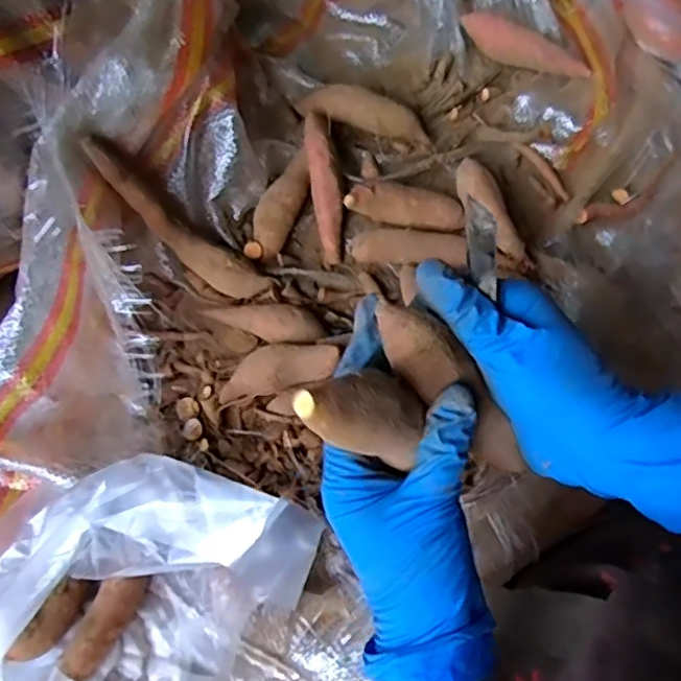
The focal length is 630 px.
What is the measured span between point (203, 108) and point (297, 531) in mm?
302

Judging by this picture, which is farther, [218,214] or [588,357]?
[218,214]

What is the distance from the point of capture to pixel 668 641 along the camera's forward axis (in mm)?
216

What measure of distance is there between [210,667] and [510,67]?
21.09 inches

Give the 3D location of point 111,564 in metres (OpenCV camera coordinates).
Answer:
(-0.132, 0.129, 0.366)

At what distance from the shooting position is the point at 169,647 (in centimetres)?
43.2

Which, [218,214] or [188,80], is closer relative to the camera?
[188,80]

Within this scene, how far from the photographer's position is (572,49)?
0.573m

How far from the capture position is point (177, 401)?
47.7cm

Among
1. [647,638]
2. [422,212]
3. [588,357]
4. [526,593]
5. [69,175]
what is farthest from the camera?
[422,212]

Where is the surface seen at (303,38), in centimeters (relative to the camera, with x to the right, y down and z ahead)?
(-3.4, -27.6, 57.7)

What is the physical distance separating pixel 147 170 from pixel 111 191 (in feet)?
0.106

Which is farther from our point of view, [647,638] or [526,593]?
[526,593]

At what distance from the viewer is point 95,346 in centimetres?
46.3

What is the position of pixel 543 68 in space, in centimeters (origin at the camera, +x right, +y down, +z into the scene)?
(17.7, -23.7, 55.2)

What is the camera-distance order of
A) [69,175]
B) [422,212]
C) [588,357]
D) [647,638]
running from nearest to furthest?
[647,638] < [588,357] < [69,175] < [422,212]

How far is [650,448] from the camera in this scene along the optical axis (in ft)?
0.888

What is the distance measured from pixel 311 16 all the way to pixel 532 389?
0.448 m

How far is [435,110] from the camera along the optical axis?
555 millimetres

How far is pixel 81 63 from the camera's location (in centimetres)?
40.3

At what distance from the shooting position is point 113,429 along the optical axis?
18.19 inches

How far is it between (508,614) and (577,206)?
32.7cm

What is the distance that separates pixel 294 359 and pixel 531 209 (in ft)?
0.784
